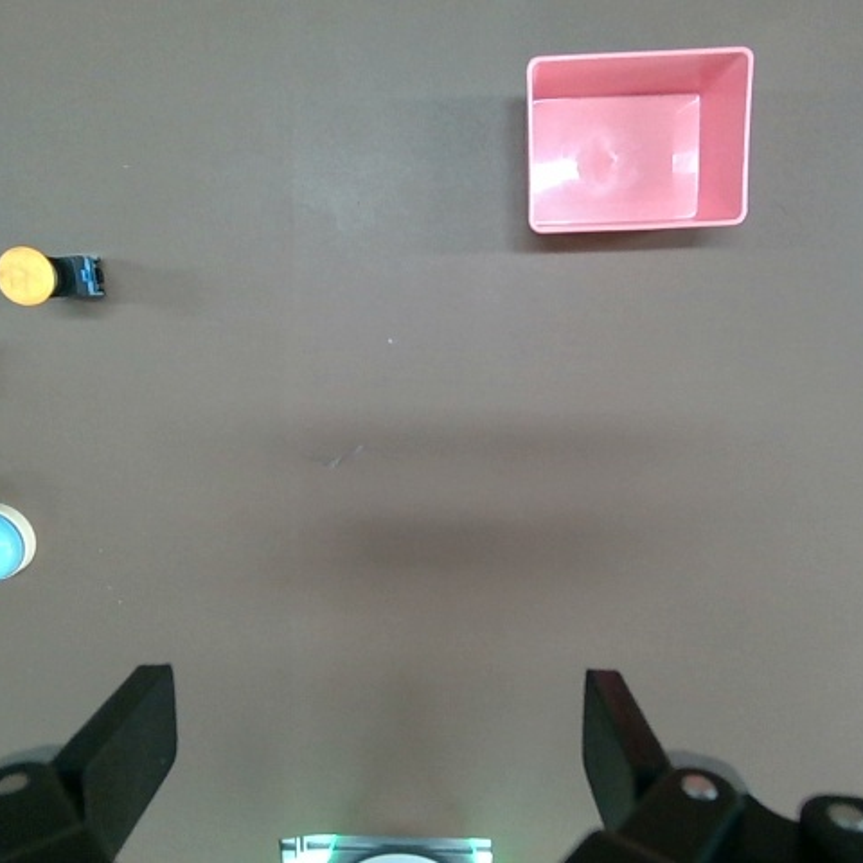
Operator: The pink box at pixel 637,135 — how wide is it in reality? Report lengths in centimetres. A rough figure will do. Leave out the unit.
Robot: 15
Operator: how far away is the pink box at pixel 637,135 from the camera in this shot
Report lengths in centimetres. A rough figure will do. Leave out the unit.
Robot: 51
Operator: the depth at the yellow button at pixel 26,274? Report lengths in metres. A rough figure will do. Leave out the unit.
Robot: 0.46
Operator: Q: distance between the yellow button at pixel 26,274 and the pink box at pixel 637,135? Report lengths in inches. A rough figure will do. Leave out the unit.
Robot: 17
